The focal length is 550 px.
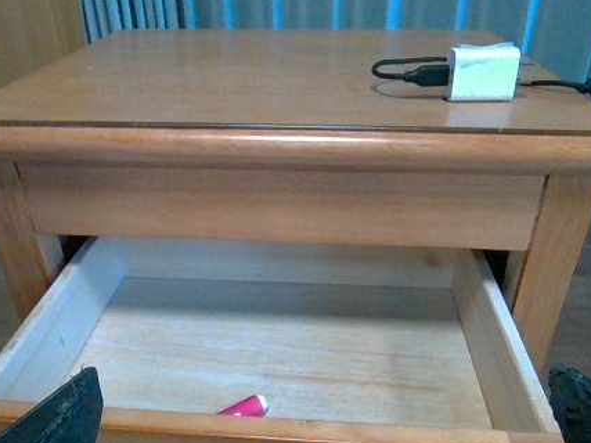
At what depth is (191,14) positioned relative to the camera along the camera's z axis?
1.412 m

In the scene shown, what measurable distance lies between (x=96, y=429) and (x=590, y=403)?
0.276 ft

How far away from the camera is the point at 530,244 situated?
1.324 feet

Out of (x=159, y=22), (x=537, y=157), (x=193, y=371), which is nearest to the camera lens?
(x=537, y=157)

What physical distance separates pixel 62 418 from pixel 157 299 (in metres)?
0.457

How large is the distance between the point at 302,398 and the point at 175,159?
20.2 cm

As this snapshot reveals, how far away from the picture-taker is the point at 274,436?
255 millimetres

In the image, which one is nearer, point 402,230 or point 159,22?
point 402,230

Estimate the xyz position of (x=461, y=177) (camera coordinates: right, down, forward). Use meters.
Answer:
(0.111, -0.029, 0.378)

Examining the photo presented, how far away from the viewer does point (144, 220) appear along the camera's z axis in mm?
410

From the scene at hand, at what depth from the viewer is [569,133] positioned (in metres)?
0.367

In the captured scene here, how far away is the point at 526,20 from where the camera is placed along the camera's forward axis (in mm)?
1354

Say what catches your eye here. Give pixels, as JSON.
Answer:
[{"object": "black cable", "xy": [404, 71]}]

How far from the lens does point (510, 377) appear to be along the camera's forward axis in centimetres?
36.2

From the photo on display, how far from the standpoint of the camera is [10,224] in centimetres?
41.8

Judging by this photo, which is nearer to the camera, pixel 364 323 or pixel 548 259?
pixel 548 259

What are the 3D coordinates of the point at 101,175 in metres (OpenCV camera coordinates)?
(-0.139, -0.033, 0.391)

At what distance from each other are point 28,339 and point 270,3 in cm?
120.9
